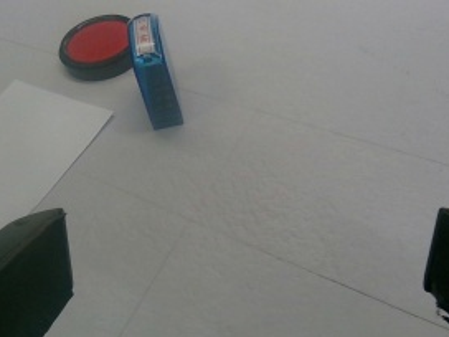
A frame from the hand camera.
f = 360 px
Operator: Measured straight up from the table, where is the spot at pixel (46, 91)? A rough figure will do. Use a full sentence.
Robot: Measured up from the table, the spot at pixel (46, 91) is at 0 mm.
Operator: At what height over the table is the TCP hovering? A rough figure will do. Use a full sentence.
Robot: The tool tip's height over the table is 80 mm.
